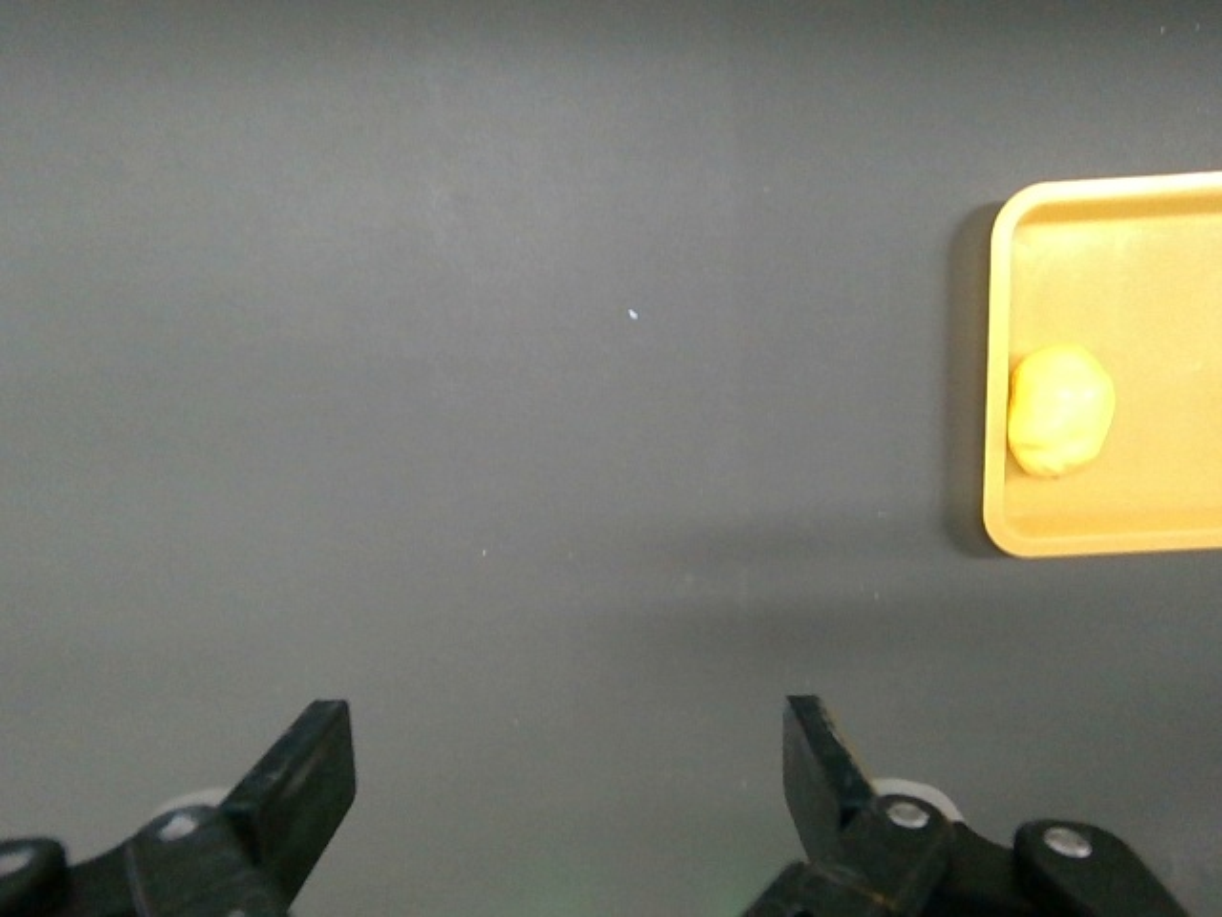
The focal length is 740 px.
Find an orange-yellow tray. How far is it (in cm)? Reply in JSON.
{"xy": [1104, 262], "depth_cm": 53.1}
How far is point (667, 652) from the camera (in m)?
0.588
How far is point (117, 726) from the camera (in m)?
0.606
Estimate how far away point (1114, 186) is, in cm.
50.3
